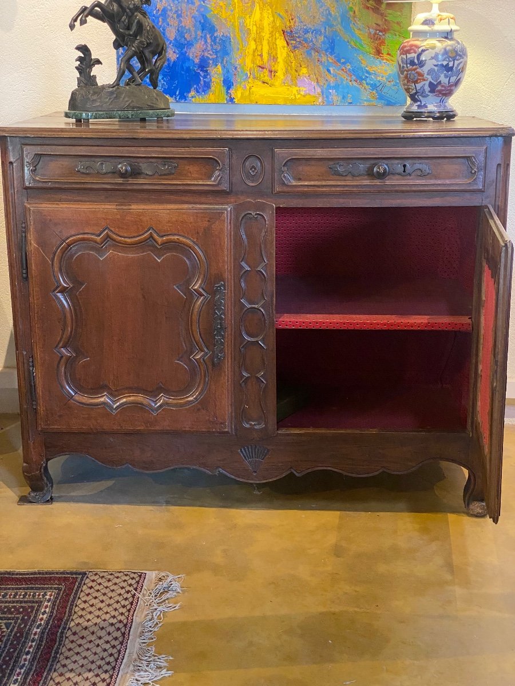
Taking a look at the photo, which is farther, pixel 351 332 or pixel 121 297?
pixel 351 332

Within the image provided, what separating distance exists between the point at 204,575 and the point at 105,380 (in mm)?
565

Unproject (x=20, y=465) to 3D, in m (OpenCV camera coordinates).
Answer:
(-0.73, 0.37, 2.45)

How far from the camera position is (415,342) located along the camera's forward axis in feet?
8.60

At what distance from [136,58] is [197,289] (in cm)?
76

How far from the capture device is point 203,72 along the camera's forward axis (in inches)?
98.7

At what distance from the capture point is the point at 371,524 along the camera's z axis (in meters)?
2.09

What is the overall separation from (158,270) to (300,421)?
22.6 inches

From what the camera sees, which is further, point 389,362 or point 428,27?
point 389,362

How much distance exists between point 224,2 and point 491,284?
4.29 ft

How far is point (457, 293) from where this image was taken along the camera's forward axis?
7.51 feet

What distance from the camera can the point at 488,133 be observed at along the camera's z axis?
1.89 metres

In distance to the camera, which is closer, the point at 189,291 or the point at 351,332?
the point at 189,291

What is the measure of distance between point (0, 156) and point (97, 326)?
490mm

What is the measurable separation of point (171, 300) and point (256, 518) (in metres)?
0.62

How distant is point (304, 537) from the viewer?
203cm

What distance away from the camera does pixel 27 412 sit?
83.4 inches

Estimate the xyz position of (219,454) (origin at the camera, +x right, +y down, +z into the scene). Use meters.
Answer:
(-0.10, 0.30, 2.13)

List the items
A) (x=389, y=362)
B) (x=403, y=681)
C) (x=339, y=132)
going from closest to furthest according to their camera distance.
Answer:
(x=403, y=681) → (x=339, y=132) → (x=389, y=362)

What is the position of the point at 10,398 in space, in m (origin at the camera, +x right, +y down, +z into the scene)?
(-0.89, 0.20, 2.86)

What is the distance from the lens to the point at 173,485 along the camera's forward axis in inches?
91.3

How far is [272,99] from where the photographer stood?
2.52m

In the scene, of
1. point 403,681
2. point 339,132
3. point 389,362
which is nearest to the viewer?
point 403,681
